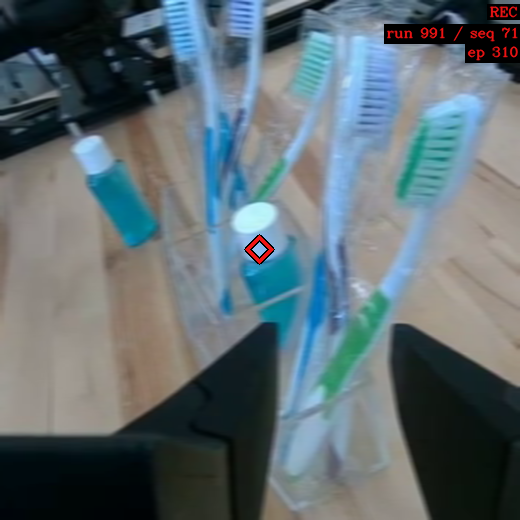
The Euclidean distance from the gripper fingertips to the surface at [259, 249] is 12 cm.
